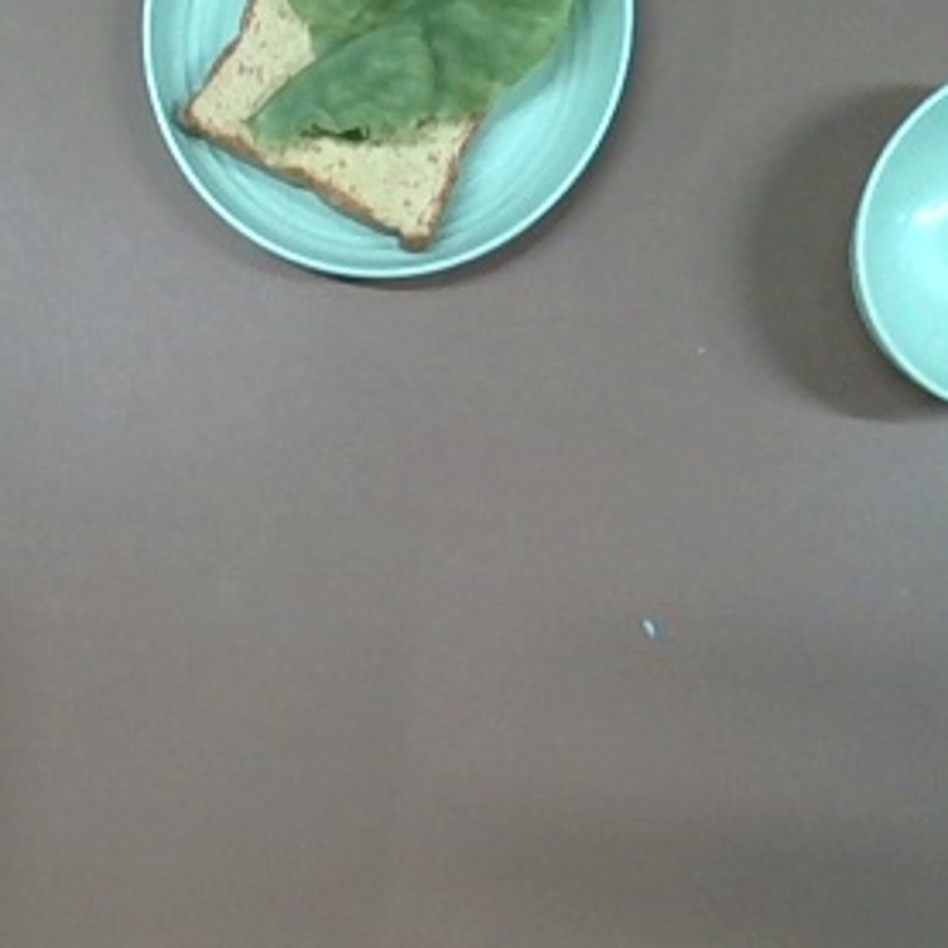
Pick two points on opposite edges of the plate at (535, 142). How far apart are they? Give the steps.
True size: about 19.9 cm
Edge pixels: (145, 42), (631, 42)
Size in pixels = 631 - 145 = 486 px
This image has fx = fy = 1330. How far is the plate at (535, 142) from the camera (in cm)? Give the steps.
Distance from the camera = focal length * true size / size in pixels = 1330 * 19.9 / 486 = 54.5 cm
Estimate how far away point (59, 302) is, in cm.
58.3
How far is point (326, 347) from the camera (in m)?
0.575
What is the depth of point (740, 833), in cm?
58.7
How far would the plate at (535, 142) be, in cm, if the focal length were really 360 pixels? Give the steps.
Distance from the camera = focal length * true size / size in pixels = 360 * 19.9 / 486 = 14.7 cm
